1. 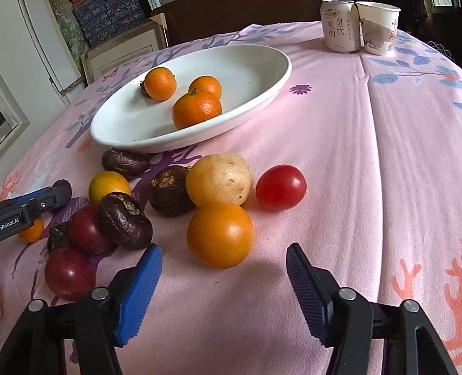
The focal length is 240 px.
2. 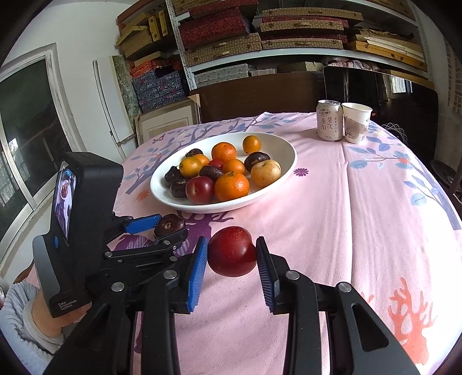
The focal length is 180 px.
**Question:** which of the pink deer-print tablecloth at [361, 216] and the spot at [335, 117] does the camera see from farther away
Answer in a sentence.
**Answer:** From the camera's viewpoint, the farther of the pink deer-print tablecloth at [361, 216] and the spot at [335, 117] is the spot at [335, 117].

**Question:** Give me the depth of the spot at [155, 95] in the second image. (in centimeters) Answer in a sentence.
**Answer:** The depth at the spot at [155, 95] in the second image is 125.6 cm.

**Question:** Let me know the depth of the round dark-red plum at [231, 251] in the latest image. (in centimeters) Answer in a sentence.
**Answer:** The round dark-red plum at [231, 251] in the latest image sits 11.7 cm from the camera.

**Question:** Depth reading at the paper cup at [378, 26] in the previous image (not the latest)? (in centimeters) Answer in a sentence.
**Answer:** From where the picture was taken, the paper cup at [378, 26] in the previous image (not the latest) is about 23.5 cm away.

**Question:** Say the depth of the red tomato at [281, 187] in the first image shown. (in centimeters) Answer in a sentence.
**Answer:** From where the picture was taken, the red tomato at [281, 187] in the first image shown is about 13.8 cm away.

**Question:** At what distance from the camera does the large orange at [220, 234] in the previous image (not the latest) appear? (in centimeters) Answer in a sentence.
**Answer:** From the lens, the large orange at [220, 234] in the previous image (not the latest) is about 11.8 cm away.

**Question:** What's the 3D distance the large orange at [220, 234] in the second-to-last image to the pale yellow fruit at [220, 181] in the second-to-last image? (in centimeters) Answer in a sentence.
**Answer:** A straight line from the large orange at [220, 234] in the second-to-last image to the pale yellow fruit at [220, 181] in the second-to-last image would be 3.4 cm long.

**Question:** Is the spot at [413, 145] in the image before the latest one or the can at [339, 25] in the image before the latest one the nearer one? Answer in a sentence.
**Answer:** Comparing how far the spot at [413, 145] in the image before the latest one and the can at [339, 25] in the image before the latest one are from the camera, the nearer is the spot at [413, 145] in the image before the latest one.

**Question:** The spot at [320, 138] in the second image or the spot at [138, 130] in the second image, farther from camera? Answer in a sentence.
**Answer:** Checking the spot at [320, 138] in the second image against the spot at [138, 130] in the second image, the farther from the camera turns out to be the spot at [138, 130] in the second image.

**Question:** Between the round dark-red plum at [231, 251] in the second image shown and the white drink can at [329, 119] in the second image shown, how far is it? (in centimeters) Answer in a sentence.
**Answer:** A straight line from the white drink can at [329, 119] in the second image shown to the round dark-red plum at [231, 251] in the second image shown would be 35.7 cm long.

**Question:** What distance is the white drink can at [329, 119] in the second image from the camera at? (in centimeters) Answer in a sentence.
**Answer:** Looking through the camera, the white drink can at [329, 119] in the second image is about 31.9 cm away.

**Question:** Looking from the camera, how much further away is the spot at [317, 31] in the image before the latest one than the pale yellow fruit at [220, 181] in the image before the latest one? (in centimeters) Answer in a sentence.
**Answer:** The spot at [317, 31] in the image before the latest one is more remote from the camera than the pale yellow fruit at [220, 181] in the image before the latest one by 25.3 cm.

